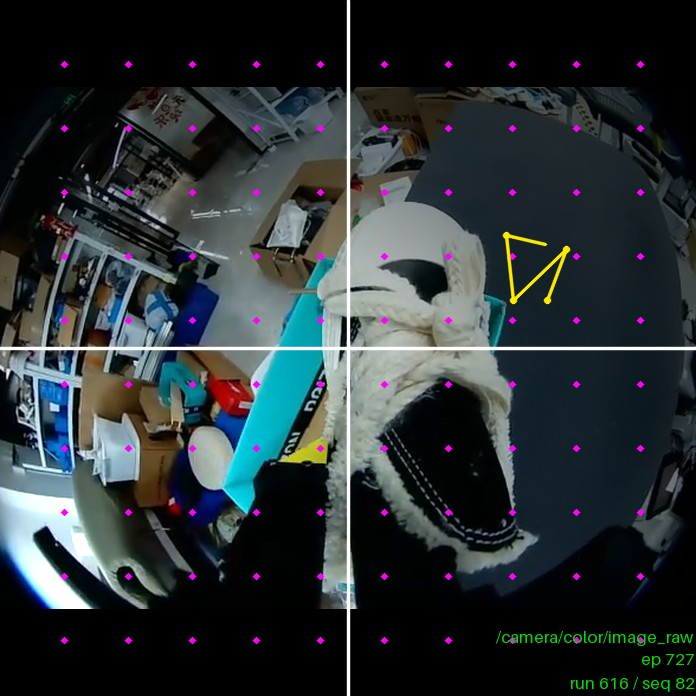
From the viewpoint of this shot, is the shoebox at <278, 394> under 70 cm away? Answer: yes
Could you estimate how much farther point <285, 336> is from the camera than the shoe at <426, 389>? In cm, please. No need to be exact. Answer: roughly 21 cm
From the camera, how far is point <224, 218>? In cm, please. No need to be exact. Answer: roughly 221 cm
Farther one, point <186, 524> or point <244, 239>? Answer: point <244, 239>
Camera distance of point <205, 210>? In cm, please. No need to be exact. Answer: roughly 252 cm
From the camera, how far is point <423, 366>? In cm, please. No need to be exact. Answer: roughly 7 cm
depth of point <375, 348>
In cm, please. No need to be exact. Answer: roughly 8 cm
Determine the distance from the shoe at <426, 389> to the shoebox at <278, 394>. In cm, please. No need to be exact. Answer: roughly 27 cm
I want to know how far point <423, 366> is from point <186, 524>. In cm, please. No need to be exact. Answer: roughly 178 cm
